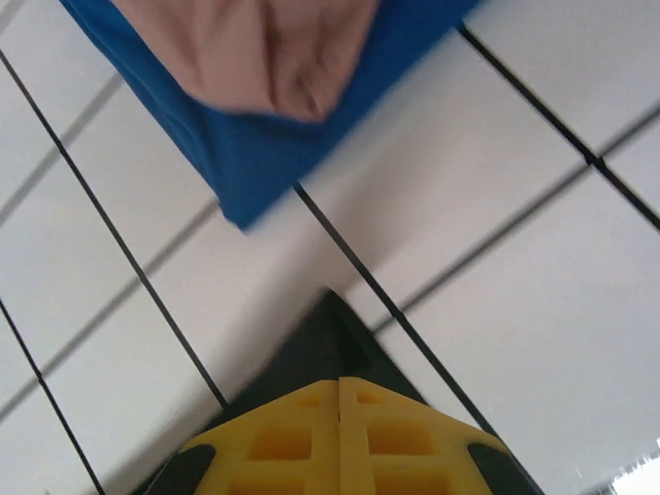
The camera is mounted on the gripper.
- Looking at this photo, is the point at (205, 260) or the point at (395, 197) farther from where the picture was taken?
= point at (205, 260)
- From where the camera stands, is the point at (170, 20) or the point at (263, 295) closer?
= point at (170, 20)
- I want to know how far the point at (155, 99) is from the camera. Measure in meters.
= 0.198
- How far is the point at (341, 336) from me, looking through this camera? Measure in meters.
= 0.188
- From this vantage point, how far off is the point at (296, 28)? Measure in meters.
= 0.147
